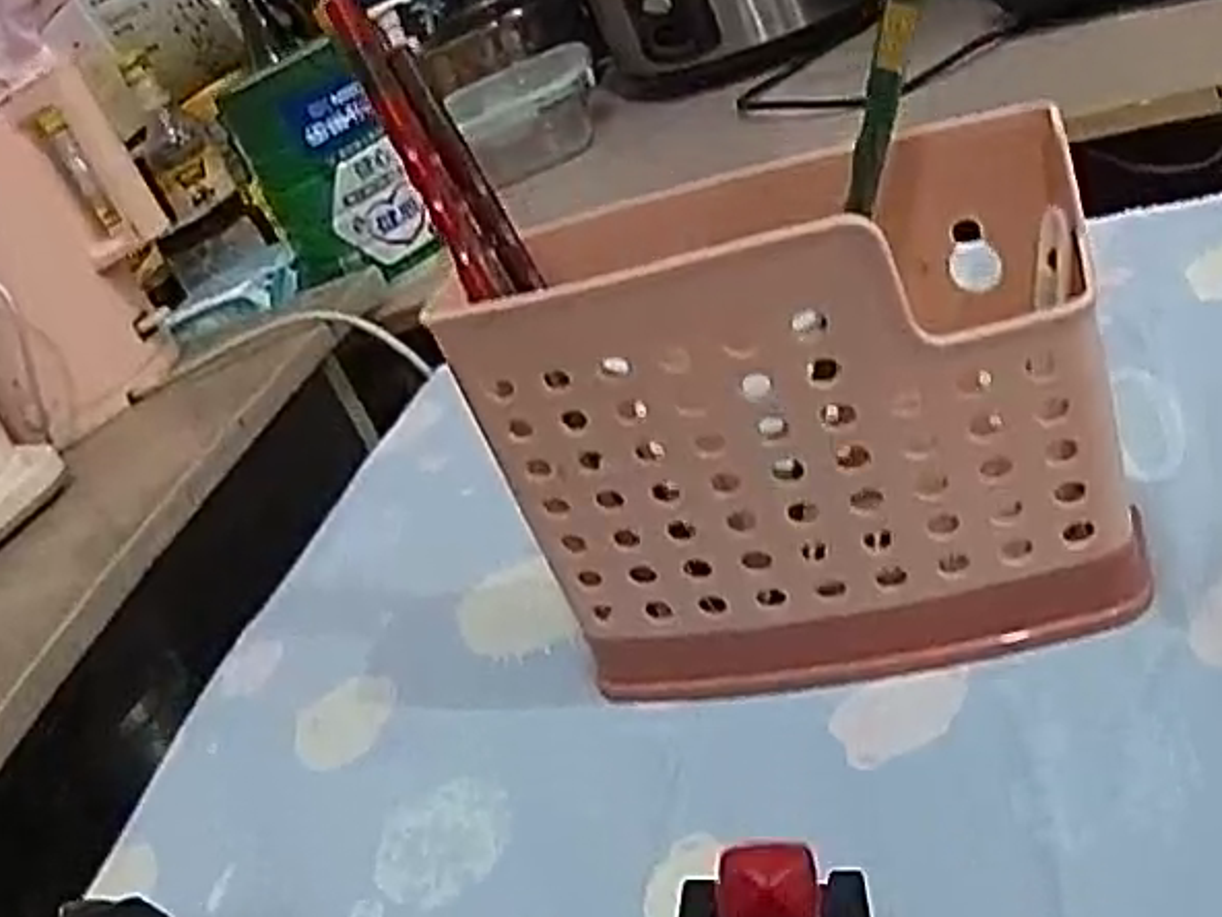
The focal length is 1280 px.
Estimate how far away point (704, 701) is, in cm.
41.5
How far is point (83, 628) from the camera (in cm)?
56.2
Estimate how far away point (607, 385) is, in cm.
35.2
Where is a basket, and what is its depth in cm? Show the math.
Location: (797, 443)
Endpoints: (511, 489), (1104, 357)
Size in pixels = √((1104 − 511)² + (489 − 357)²) = 608 px
True size ≈ 18.0 cm
Depth = focal length × true size ÷ size in pixels = 1280 × 18.0 ÷ 608 = 37.9 cm
